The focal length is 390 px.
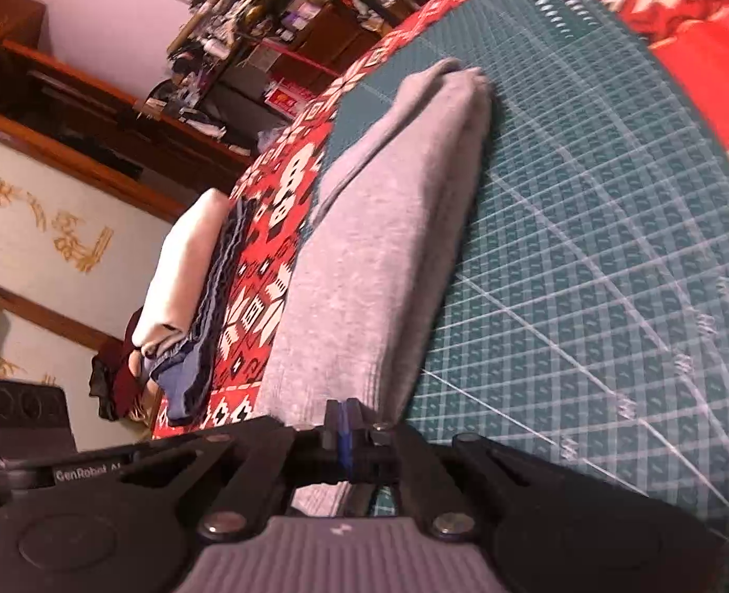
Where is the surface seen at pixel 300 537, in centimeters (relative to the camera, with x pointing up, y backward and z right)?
(-3.5, -4.9, -0.9)

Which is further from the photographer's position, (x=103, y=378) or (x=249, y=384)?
(x=103, y=378)

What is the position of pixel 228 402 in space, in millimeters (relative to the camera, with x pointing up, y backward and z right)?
(-91, -312, -116)

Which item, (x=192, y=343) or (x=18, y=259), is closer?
(x=192, y=343)

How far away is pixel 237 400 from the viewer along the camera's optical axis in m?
0.301

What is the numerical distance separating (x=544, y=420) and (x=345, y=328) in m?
0.091

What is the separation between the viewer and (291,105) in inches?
77.07

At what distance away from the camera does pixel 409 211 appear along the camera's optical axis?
0.164m

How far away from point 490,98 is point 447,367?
165mm

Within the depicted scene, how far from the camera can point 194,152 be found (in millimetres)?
2288

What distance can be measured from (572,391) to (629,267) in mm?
47

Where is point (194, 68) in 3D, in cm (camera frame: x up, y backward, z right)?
(135.9, -184.8, -97.0)

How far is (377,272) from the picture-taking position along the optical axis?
0.165 meters

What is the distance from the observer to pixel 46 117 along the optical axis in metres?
2.039

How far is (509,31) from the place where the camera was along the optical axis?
221mm

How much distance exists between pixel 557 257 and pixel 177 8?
2.499m

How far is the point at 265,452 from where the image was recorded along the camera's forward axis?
7.7 centimetres

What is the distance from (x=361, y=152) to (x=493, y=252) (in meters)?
0.096

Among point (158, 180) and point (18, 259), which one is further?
point (158, 180)

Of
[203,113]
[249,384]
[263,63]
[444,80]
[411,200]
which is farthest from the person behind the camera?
[203,113]

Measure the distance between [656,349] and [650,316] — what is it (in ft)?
0.036

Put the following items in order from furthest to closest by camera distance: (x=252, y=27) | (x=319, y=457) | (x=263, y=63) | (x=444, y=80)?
1. (x=263, y=63)
2. (x=252, y=27)
3. (x=444, y=80)
4. (x=319, y=457)

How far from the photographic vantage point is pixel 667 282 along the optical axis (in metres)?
0.097
